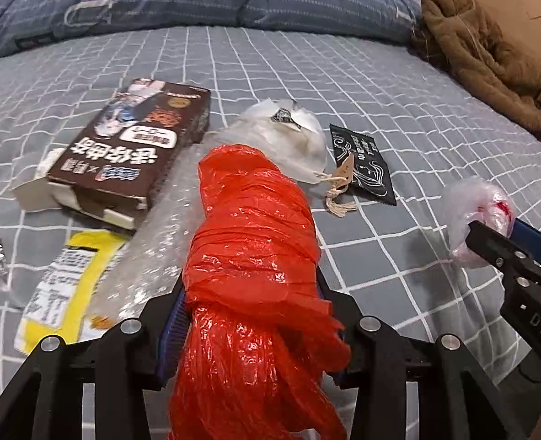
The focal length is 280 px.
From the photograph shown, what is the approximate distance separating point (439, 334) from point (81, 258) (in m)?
0.256

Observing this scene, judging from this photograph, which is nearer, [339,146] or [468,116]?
[339,146]

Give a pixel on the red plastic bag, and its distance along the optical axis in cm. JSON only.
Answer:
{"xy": [251, 271], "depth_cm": 8.8}

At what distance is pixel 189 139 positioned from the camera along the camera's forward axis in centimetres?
21.8

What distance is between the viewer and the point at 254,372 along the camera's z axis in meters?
0.068

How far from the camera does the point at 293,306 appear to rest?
0.076 meters

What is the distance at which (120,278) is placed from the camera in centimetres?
12.2

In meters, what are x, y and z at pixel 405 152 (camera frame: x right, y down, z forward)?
(0.168, -0.081, 0.314)

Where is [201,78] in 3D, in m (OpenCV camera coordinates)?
(-0.099, -0.206, 0.366)

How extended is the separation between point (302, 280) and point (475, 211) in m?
0.136

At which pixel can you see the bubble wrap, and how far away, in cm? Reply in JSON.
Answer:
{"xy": [156, 253], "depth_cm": 13.4}

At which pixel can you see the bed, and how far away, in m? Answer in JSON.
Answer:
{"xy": [412, 125], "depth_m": 0.366}

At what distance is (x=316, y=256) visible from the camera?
0.333 feet

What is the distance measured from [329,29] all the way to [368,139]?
57.6 centimetres

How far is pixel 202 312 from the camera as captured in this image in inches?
3.13

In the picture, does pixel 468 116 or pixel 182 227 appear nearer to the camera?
pixel 182 227

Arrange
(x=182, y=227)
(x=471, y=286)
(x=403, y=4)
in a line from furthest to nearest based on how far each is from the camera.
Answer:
(x=403, y=4), (x=471, y=286), (x=182, y=227)

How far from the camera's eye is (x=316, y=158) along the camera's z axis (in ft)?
0.834

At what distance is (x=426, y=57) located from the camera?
2.345 ft

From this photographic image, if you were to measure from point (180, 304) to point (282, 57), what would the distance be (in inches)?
20.87
